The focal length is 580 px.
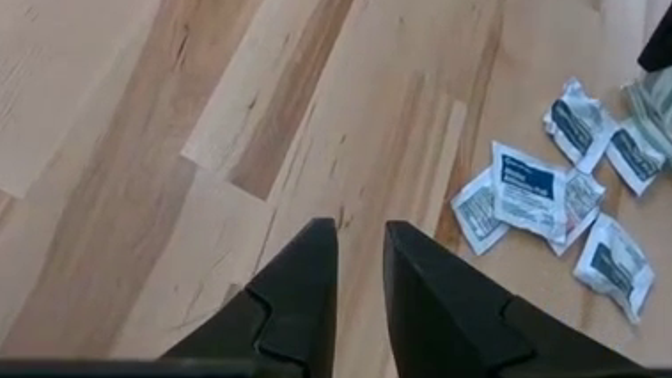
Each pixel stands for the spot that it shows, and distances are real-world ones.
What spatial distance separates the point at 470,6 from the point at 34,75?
0.259 m

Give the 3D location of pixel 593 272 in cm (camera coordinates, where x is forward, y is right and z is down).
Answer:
(33.7, 14.7, 4.7)

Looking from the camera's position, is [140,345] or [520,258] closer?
[140,345]

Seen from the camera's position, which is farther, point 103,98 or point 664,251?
point 664,251

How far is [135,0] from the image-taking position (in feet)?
0.856

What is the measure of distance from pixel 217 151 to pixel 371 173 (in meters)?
0.080

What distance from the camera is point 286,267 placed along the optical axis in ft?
0.272

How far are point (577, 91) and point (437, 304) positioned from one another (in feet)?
1.151

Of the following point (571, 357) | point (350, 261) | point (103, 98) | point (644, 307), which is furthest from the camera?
point (644, 307)

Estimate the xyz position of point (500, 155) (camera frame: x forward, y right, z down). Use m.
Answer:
(0.336, 0.095, -0.020)

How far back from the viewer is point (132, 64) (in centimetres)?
25.1

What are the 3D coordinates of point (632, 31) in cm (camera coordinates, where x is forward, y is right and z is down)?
(44.0, 22.6, -12.1)

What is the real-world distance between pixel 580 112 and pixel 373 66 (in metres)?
0.155

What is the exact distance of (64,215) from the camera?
222 mm

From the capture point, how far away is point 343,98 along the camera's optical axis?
0.298 meters

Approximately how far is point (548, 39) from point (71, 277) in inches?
12.97

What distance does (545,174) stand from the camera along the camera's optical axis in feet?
1.135

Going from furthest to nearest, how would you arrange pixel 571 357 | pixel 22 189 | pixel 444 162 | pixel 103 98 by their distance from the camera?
1. pixel 444 162
2. pixel 103 98
3. pixel 22 189
4. pixel 571 357

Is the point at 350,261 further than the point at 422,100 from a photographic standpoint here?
No

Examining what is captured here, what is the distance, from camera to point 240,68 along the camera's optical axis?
0.276 meters

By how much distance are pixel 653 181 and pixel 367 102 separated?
0.220m

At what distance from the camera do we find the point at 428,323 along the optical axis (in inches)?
3.15

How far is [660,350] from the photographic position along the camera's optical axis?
1.145 ft
